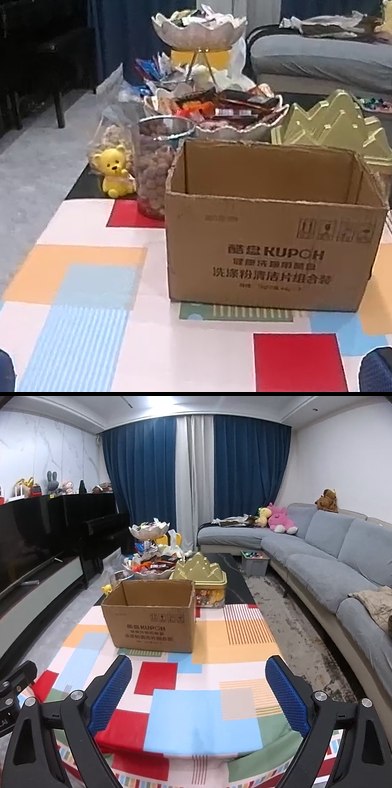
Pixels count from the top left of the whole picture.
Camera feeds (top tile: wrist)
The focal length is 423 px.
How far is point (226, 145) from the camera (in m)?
0.535
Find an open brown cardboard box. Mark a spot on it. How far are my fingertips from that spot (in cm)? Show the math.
Where the fingertips would meet: at (186, 340), depth ≈ 13.1 cm
Open brown cardboard box: at (274, 237), depth ≈ 43.2 cm
Forward = object depth - fingertip depth = 43.2 - 13.1 = 30.1 cm
Right of the fingertips ≈ 9.2 cm
Down from the fingertips ≈ -2.8 cm
Total distance = √(forward² + right² + down²) = √(30.1² + 9.2² + (-2.8)²) = 31.6 cm
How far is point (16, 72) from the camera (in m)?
2.001
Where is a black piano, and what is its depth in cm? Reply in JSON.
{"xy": [27, 37], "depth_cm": 184.6}
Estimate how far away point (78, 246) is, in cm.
60.5
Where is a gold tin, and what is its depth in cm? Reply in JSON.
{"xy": [342, 127], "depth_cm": 60.7}
